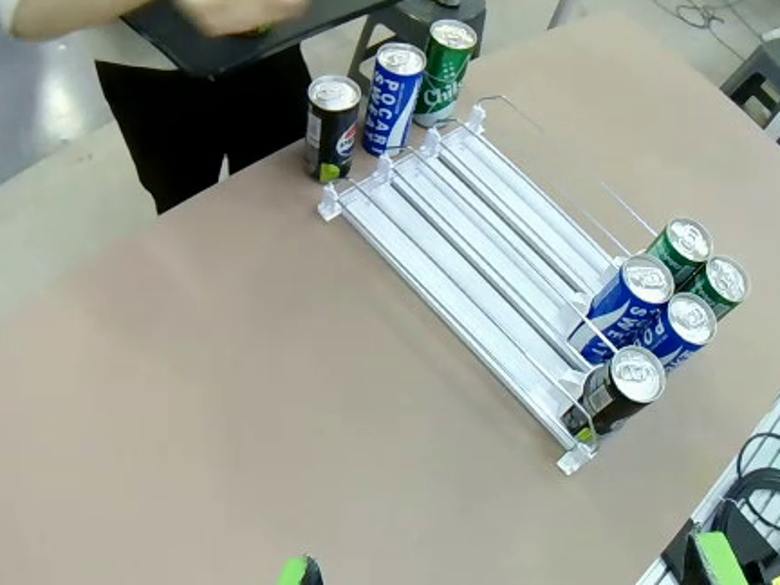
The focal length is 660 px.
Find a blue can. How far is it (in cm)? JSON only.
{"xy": [640, 291], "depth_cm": 55.1}
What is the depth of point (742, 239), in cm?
82.1
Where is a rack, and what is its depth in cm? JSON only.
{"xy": [475, 237], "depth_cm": 70.1}
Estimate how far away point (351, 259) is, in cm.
65.9
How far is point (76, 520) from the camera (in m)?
0.492
